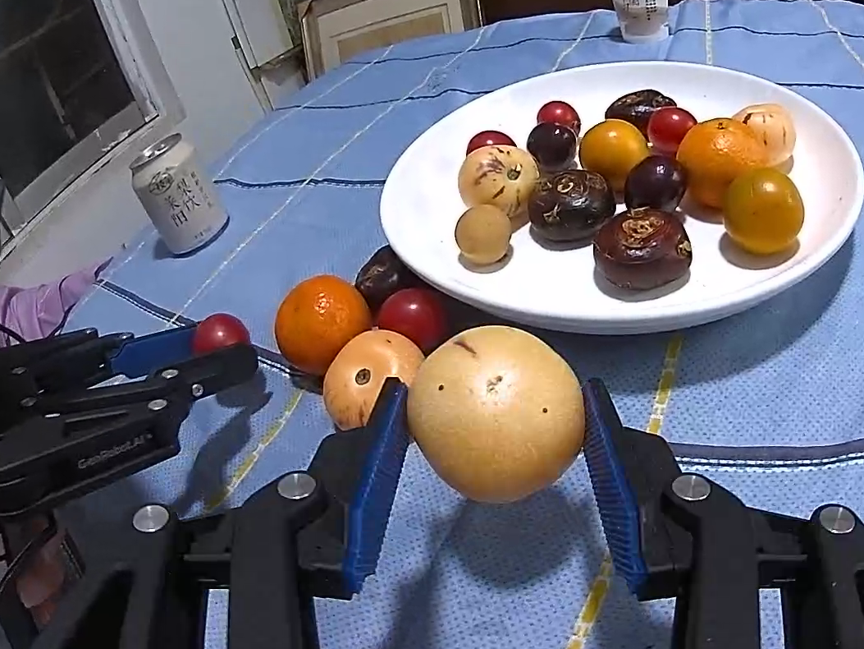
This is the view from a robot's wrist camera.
Input: To get the smooth yellow-orange fruit near (495, 406) sliding toward the orange near (322, 313), which side of it do I hit, right or left, camera view?
Output: Right.
Input: Were the two exactly the same model, which would appear bigger in this gripper's view, the smooth yellow-orange fruit near (495, 406) or the orange near (322, 313)?
Output: The smooth yellow-orange fruit.
Input: If the smooth yellow-orange fruit near (495, 406) and the orange near (322, 313) traded places in a tray, with the smooth yellow-orange fruit near (495, 406) moving to where the orange near (322, 313) is, which way in the image would the smooth yellow-orange fruit near (495, 406) move, left or right?
Output: Left.
